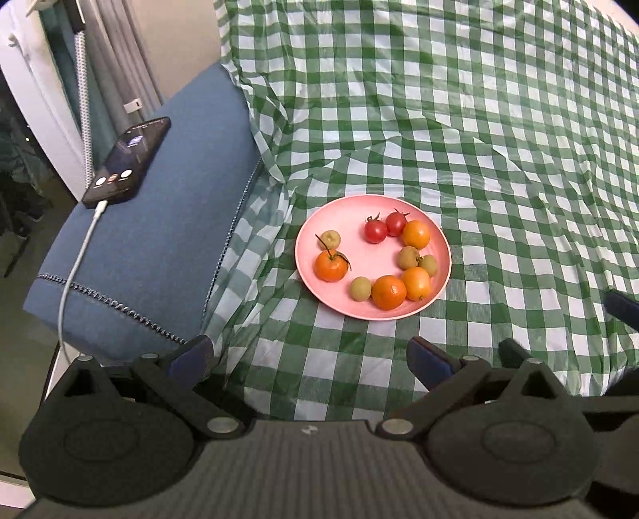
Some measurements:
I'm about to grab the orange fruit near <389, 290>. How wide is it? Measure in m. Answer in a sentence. Edge to edge, the orange fruit near <389, 290> spans 0.040 meters.
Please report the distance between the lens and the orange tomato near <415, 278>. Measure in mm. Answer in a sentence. The estimated depth of the orange tomato near <415, 278> from the camera is 324 millimeters.
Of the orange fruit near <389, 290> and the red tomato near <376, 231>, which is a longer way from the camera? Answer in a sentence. Comparing the orange fruit near <389, 290> with the red tomato near <376, 231>, the object at greater depth is the red tomato.
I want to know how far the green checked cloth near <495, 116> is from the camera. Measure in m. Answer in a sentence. Seen from the camera, the green checked cloth near <495, 116> lies at a depth of 0.487 meters.
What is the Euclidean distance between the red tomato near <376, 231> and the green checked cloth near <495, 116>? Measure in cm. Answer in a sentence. From the red tomato near <376, 231> to the green checked cloth near <495, 116> it is 43.3 centimeters.
